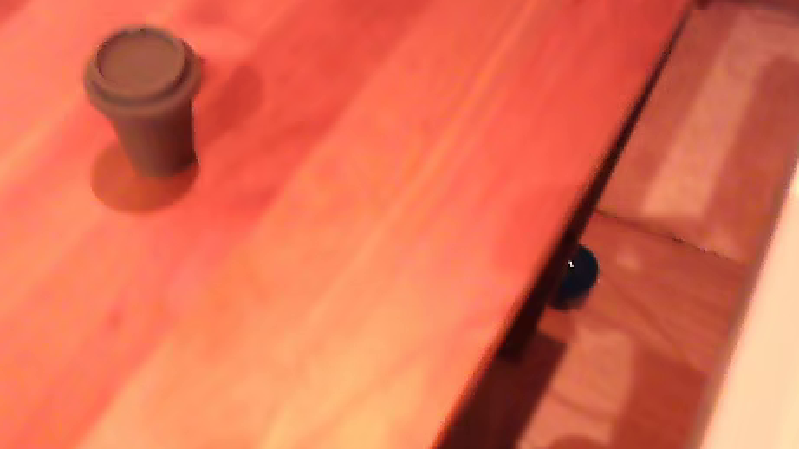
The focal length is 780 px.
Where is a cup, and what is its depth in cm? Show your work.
Location: (142, 77)
Endpoints: (137, 171), (146, 26)
Size in the image = sqrt((146 - 137)^2 + (171 - 26)^2) = 145 px
Real size: about 4.6 cm
Distance = focal length * real size / size in the image = 780 * 4.6 / 145 = 24.7 cm
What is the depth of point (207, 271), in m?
0.252
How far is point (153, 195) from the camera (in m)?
0.268
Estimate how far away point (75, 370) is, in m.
0.235
